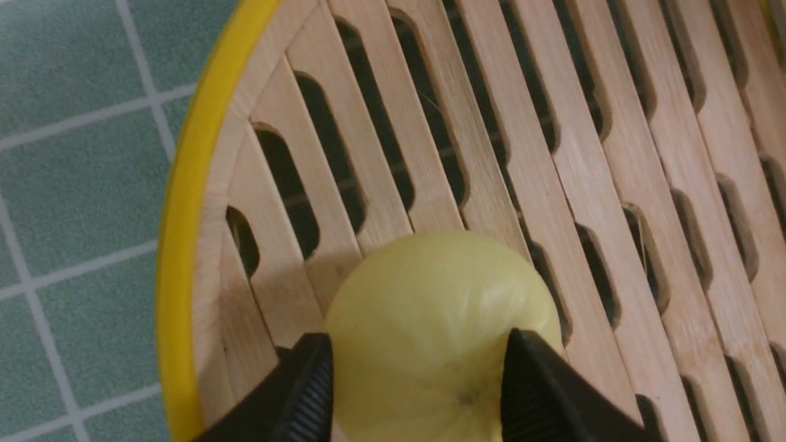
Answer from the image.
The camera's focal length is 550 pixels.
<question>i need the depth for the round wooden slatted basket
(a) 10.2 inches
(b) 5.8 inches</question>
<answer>b</answer>
